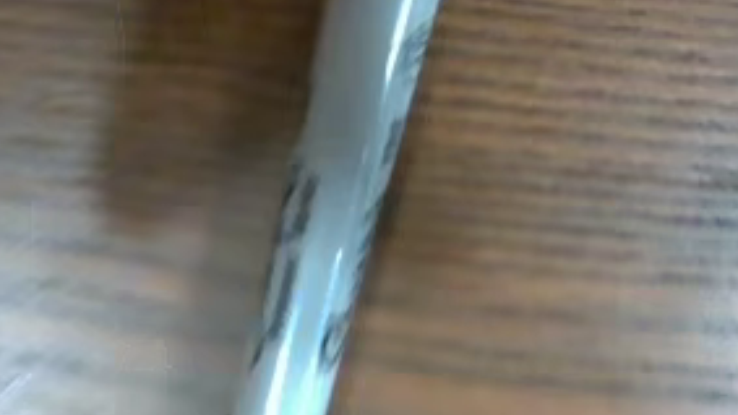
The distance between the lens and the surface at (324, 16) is 3 inches.
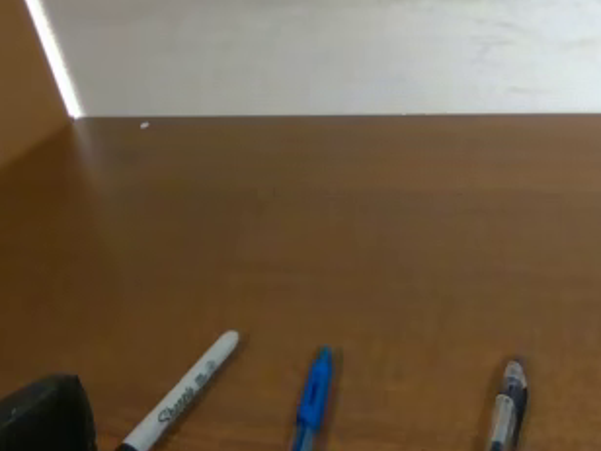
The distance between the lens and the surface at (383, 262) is 17 inches.
